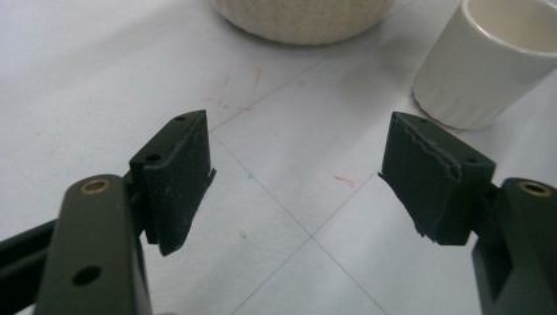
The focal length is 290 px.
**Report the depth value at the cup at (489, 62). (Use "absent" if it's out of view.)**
155 millimetres

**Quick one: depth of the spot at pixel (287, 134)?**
192 millimetres

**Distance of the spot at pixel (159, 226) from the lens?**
78 millimetres

